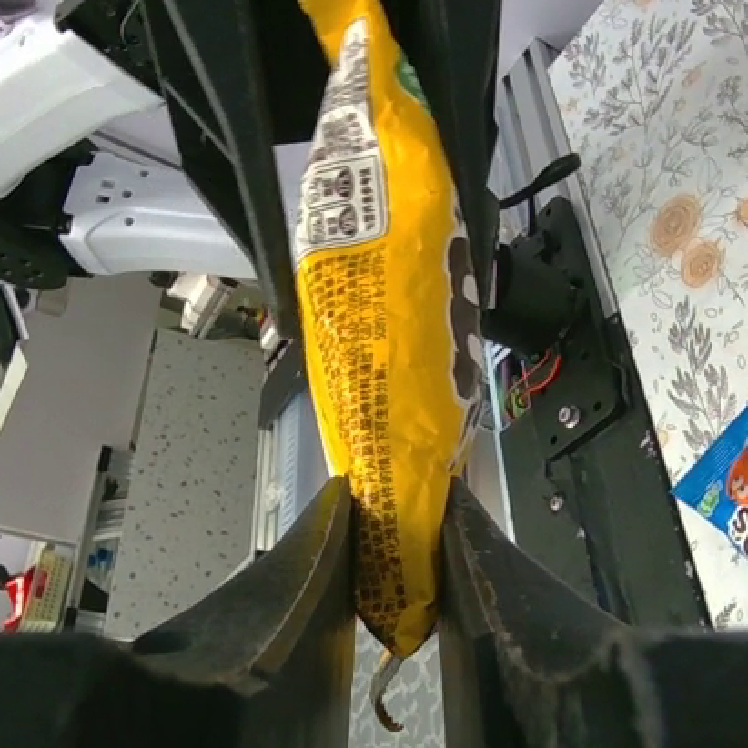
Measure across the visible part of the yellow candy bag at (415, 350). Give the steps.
True size ≈ 3.0 cm
Opposite edges: (308, 366), (479, 342)
Apparent size = sqrt((479 - 308)^2 + (366 - 342)^2) = 173 px
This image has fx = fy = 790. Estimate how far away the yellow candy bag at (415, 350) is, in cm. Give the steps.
Distance = focal length * true size / apparent size = 790 * 3.0 / 173 = 13.7 cm
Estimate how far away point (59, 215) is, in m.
0.471
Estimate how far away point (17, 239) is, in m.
0.463
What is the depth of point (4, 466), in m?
2.227
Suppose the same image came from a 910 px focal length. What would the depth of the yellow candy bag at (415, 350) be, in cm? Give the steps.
Distance = focal length * true size / apparent size = 910 * 3.0 / 173 = 15.8 cm
